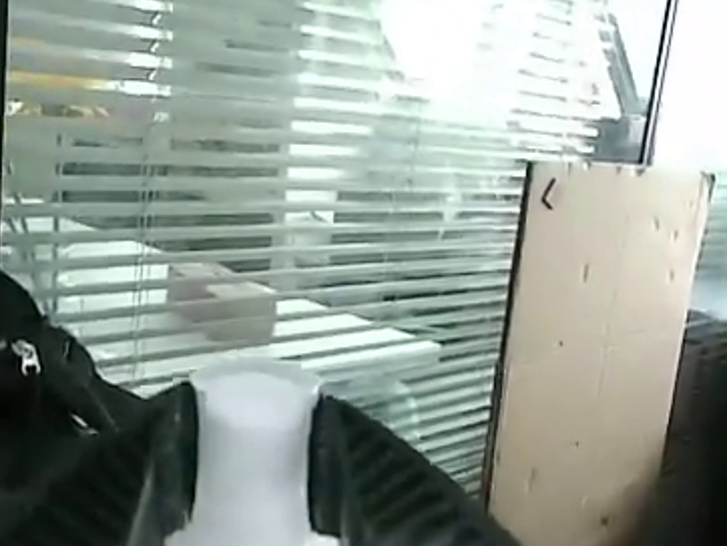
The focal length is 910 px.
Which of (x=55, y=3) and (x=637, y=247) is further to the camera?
(x=637, y=247)

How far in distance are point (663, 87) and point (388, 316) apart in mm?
508

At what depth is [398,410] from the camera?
40.75 inches

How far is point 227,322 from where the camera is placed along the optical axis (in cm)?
84.0

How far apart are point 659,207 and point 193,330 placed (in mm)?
634

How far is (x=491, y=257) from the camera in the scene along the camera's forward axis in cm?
109.2

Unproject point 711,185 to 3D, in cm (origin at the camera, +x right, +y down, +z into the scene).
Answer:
(44.7, -11.4, 124.6)

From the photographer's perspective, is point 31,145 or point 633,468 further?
point 633,468

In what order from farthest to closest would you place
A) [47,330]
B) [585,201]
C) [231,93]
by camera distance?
1. [585,201]
2. [231,93]
3. [47,330]

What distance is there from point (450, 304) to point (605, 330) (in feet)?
0.674

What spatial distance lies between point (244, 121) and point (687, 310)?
735 millimetres

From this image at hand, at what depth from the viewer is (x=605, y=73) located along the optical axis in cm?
113.6

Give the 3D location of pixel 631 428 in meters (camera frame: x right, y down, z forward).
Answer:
(0.340, 0.199, 1.224)

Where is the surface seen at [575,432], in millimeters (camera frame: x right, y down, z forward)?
(253, 192, 1143)

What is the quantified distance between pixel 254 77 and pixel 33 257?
24.9 cm

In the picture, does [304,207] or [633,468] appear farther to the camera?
[633,468]

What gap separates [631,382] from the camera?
120.4 cm

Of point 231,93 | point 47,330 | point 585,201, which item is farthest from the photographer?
point 585,201

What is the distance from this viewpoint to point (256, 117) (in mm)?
800

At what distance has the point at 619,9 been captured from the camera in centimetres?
113.7

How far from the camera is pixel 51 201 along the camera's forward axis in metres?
0.679

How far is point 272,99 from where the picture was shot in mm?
809

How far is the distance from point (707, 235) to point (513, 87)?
50.4 cm
